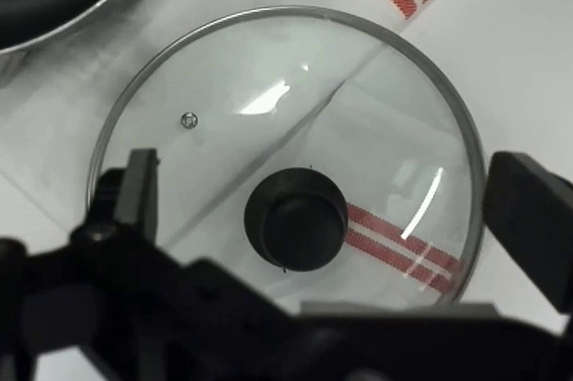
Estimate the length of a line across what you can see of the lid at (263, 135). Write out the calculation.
Physical size ≈ 24.0 cm
Edge pixels: (135, 77), (479, 234)
Size in the image = √((479 − 135)² + (234 − 77)²) = 378 px
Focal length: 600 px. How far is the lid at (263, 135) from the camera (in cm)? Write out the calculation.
Distance from the camera = focal length × physical size / size in the image = 600 × 24.0 / 378 = 38.1 cm
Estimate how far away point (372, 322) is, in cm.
9.5
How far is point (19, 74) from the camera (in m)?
0.38
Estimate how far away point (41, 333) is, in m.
0.11
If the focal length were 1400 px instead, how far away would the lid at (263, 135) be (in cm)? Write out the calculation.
Distance from the camera = focal length × physical size / size in the image = 1400 × 24.0 / 378 = 88.9 cm
